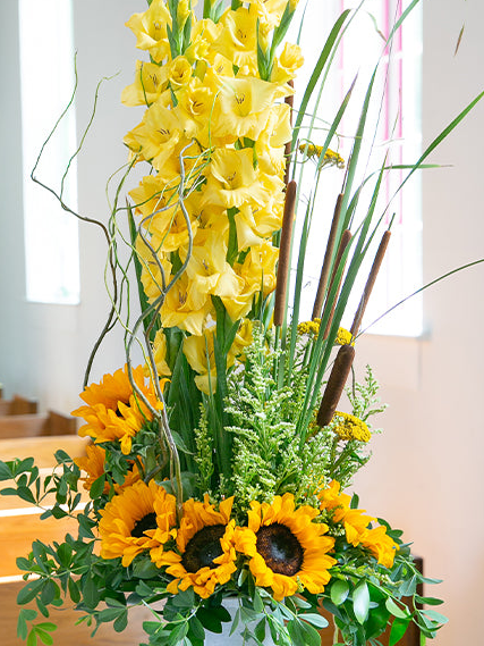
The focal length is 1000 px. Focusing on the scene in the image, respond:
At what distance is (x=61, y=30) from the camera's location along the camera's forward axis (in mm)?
6876

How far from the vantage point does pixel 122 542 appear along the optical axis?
1.03 m

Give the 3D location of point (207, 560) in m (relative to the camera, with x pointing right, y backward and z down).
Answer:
(-0.03, -1.01, 0.24)

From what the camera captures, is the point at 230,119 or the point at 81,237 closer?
the point at 230,119

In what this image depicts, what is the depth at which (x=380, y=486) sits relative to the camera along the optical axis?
3.35 metres

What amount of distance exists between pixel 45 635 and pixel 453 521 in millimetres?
2066

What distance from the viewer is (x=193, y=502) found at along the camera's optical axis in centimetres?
104

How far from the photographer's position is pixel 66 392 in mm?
6241

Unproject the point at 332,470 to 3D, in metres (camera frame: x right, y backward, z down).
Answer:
(0.10, -1.15, 0.17)

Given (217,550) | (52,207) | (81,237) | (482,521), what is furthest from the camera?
(52,207)

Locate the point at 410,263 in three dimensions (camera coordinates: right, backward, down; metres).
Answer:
(0.61, -3.65, -0.21)

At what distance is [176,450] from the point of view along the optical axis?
106cm

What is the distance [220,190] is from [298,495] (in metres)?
0.33

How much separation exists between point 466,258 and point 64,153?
4591 mm

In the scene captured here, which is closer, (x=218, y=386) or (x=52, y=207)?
(x=218, y=386)

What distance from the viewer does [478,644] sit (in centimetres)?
289

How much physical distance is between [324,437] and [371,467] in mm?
2343

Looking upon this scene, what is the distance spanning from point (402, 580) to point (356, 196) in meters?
0.43

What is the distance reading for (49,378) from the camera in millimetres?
6603

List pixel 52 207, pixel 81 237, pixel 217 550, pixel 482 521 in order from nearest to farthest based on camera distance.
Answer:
pixel 217 550 → pixel 482 521 → pixel 81 237 → pixel 52 207

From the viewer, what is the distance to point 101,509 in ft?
3.78

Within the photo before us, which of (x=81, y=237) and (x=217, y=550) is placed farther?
(x=81, y=237)

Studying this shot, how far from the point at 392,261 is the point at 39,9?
434 centimetres
